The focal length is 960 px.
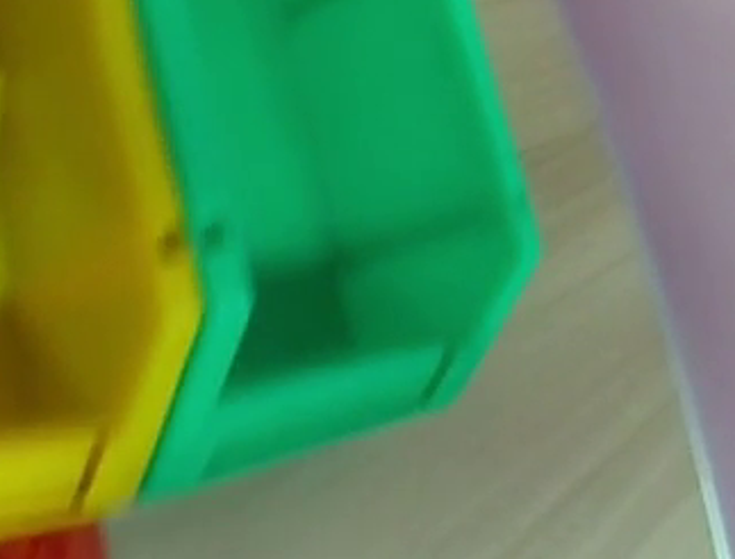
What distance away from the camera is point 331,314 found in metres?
0.326

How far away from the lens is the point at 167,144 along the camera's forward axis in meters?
0.204

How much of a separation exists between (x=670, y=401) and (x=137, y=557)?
0.984 feet

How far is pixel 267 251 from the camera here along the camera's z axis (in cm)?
31.3

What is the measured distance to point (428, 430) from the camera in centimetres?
34.8

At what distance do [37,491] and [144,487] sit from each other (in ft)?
0.097

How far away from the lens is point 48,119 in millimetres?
219

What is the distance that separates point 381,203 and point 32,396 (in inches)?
5.13

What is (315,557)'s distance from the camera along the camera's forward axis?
30.4 centimetres

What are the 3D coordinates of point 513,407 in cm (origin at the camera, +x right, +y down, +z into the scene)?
(5.9, 5.2, 38.2)

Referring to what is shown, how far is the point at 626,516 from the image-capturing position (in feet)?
1.390

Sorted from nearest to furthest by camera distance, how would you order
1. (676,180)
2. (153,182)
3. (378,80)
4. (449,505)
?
1. (153,182)
2. (378,80)
3. (449,505)
4. (676,180)

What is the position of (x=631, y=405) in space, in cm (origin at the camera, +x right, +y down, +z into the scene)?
(12.7, 6.0, 44.3)

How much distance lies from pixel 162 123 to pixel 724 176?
0.403 meters

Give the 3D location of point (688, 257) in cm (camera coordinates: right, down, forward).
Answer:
(19.2, -1.1, 54.7)

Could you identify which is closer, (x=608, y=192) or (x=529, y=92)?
(x=529, y=92)

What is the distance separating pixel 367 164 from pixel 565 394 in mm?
152

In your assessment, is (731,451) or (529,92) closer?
(529,92)

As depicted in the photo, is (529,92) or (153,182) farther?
(529,92)

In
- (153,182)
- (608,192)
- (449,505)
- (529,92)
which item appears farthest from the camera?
(608,192)

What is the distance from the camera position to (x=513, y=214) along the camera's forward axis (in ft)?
0.919

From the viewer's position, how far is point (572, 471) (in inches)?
15.80

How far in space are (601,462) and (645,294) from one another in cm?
9.5
